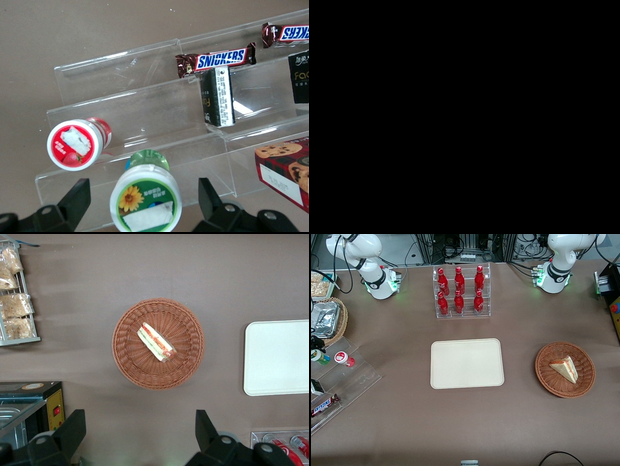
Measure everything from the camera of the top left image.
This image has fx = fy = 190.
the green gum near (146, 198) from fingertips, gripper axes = Right by 0cm, down by 1cm, back by 2cm.
